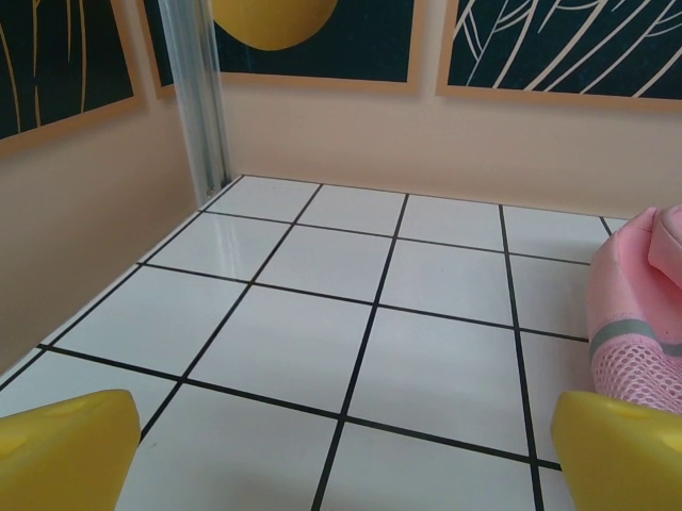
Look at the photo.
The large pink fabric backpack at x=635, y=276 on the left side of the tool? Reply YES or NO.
NO.
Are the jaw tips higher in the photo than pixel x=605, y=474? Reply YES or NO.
YES.
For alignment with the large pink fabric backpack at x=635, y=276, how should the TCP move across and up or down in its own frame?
Right: 157 millimetres and down: 36 millimetres.
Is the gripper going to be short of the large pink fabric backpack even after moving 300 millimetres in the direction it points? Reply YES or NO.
NO.
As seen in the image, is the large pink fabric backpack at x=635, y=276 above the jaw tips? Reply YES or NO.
YES.
